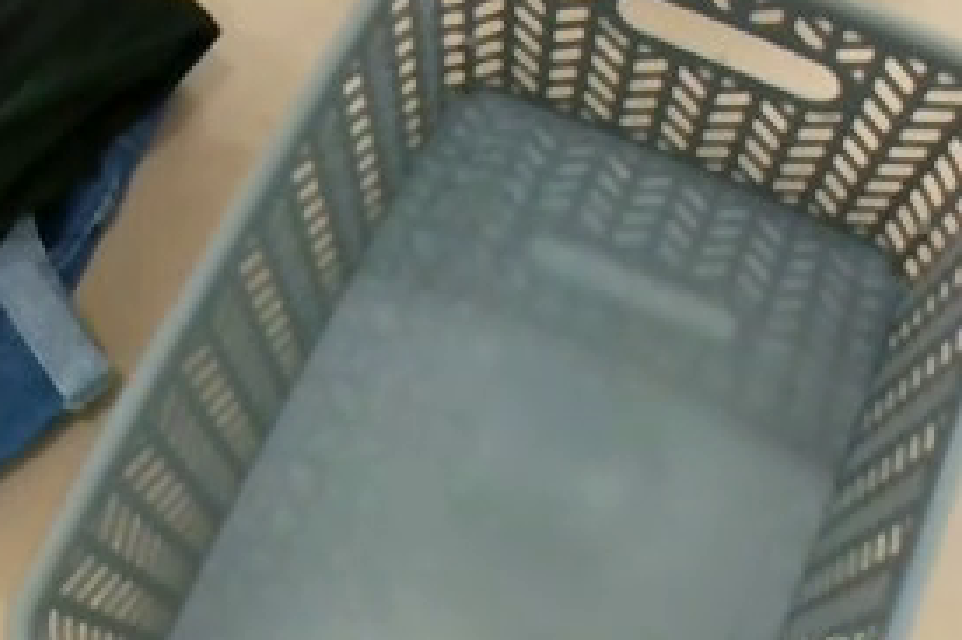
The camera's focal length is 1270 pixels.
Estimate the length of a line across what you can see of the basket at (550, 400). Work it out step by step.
True size ~ 21.8 cm
Edges: (202, 272), (923, 570)
Size in the image = sqrt((923 - 202)**2 + (570 - 272)**2) = 780 px
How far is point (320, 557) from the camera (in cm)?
44.8
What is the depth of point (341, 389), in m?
0.470
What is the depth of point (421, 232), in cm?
49.3
